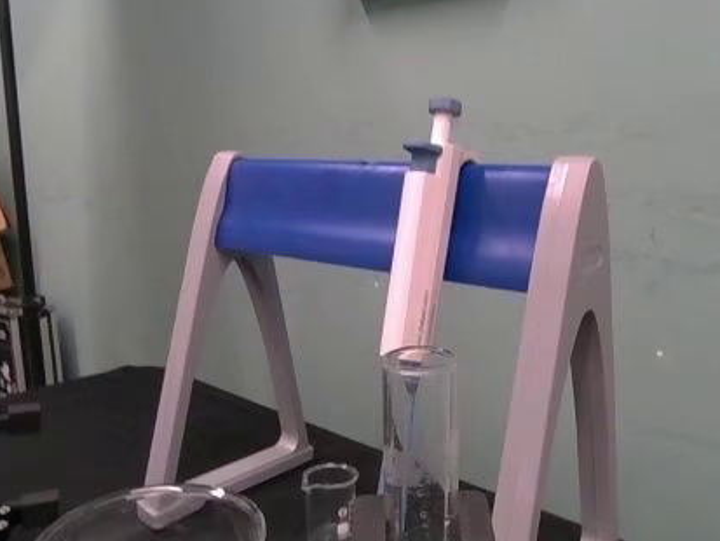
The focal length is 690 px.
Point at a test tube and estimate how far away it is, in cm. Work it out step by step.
Location: (419, 489)
Endpoints: (385, 502), (455, 499)
Size in the image = sqrt((455 - 385)^2 + (502 - 499)^2) = 70 px
Actual size ≈ 1.6 cm
Distance from the camera = focal length * actual size / size in the image = 690 * 1.6 / 70 = 15.8 cm
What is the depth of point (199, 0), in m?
1.166
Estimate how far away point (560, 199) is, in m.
0.345
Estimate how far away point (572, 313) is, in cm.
34.5
